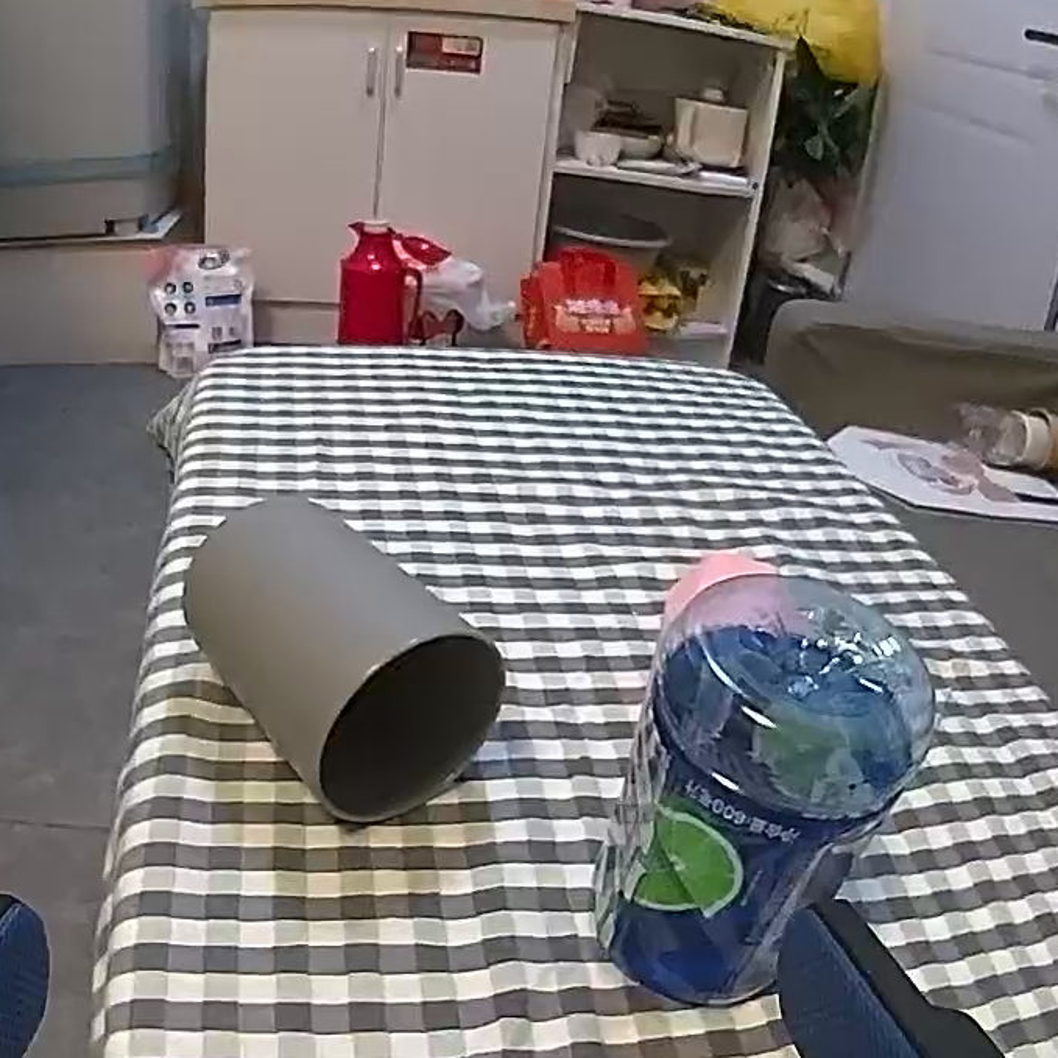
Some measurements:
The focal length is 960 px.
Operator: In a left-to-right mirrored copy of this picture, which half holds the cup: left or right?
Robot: Right.
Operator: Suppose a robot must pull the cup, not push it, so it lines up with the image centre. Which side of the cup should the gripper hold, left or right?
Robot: Right.
